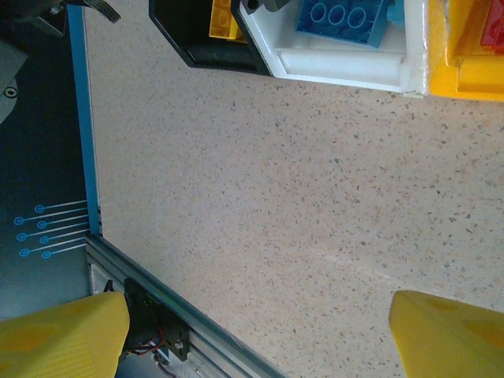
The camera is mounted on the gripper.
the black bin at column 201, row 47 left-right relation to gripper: left
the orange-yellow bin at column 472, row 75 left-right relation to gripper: right
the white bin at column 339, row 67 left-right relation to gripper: right
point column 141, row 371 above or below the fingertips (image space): below
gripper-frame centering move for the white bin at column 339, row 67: 0.057 m right, 0.056 m up
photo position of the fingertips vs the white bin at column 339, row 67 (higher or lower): lower
